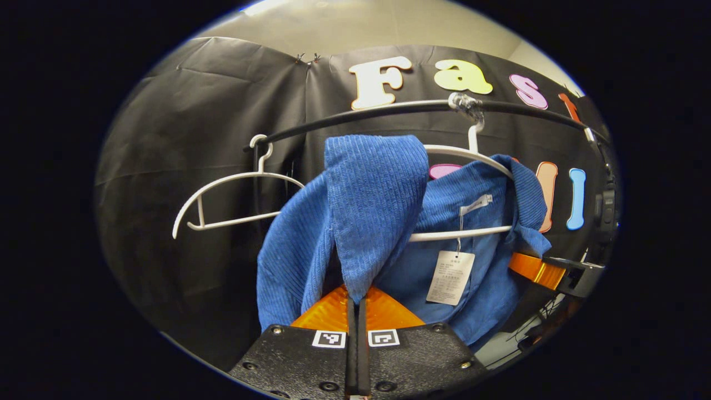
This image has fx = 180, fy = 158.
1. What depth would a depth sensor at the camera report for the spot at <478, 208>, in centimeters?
16.8 cm
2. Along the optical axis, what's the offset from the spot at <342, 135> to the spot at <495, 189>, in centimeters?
-45.0 cm
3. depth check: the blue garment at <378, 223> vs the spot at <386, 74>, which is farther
the spot at <386, 74>
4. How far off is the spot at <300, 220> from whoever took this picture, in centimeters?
12.0 cm
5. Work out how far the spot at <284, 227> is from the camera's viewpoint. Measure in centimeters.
11.7 cm
